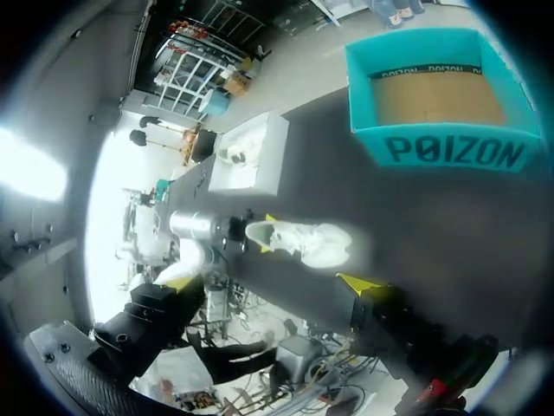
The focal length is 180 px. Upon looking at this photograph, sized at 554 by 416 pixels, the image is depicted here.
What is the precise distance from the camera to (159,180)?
267.3 cm

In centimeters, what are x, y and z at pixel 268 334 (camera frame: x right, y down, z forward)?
(-2.4, 122.9, 149.9)

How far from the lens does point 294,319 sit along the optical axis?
1327 mm

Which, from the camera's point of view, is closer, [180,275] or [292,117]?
[180,275]

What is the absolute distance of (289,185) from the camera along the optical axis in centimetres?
58.1

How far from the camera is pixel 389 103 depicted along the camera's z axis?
13.45 inches

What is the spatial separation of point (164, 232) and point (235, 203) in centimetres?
196.9

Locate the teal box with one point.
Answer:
(450, 152)

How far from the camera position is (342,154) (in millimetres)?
451

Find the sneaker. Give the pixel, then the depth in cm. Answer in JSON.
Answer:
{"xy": [303, 243], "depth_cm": 39.8}

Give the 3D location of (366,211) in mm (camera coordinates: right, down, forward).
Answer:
(219, 7, 380)

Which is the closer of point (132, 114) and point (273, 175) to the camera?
point (273, 175)

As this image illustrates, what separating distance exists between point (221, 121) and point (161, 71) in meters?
1.95

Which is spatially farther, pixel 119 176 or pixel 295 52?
pixel 119 176

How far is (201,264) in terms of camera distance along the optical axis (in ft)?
1.87

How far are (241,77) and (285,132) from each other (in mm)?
2962

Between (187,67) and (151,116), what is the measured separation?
1594mm

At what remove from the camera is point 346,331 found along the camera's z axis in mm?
348

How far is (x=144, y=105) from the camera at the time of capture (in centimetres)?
339.7
